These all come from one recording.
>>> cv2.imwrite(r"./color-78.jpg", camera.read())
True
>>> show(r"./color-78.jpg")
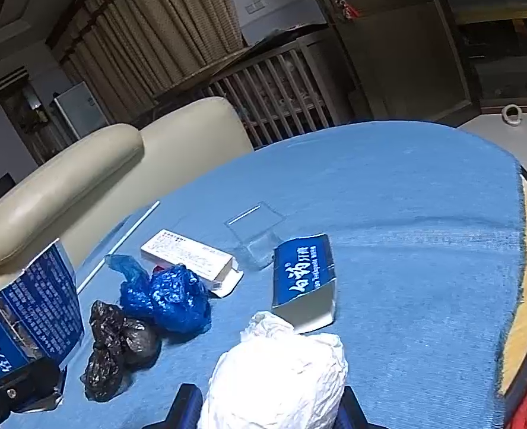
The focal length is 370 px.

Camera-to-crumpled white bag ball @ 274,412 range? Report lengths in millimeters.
90
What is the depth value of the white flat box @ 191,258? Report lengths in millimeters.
402
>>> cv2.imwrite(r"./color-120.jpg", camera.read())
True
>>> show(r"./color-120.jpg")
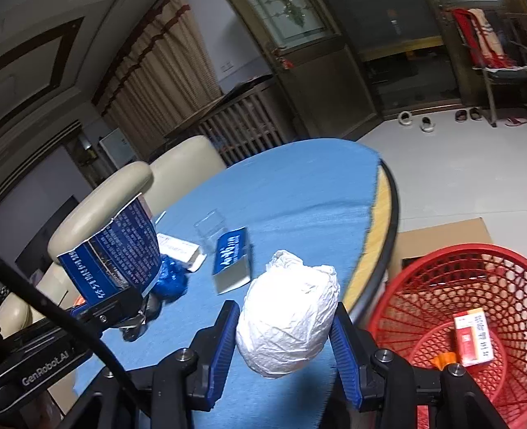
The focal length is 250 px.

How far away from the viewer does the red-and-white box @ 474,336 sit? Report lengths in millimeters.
218
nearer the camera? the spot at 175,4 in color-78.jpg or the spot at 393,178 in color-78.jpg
spot at 393,178 in color-78.jpg
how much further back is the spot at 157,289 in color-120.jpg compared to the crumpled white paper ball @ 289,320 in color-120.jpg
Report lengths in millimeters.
283
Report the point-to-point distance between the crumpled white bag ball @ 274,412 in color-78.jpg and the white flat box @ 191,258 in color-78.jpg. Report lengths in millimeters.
323
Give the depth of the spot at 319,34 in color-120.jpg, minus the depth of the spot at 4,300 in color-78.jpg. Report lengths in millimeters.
1638
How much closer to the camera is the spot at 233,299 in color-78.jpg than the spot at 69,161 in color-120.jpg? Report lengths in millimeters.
3477
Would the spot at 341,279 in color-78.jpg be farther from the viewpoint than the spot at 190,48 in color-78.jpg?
No.
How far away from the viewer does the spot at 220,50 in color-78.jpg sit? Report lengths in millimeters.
3150
